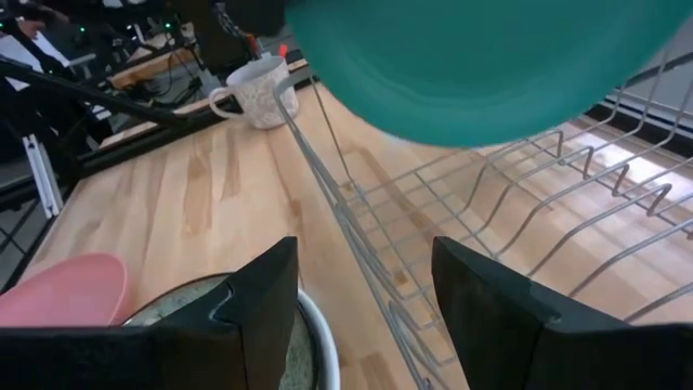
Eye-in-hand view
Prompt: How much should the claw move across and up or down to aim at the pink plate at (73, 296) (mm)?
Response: 319 millimeters to the left, then 191 millimeters down

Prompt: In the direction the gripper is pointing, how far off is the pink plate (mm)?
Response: about 233 millimeters

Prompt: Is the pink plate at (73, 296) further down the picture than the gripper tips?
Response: yes

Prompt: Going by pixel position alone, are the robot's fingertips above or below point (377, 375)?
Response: above

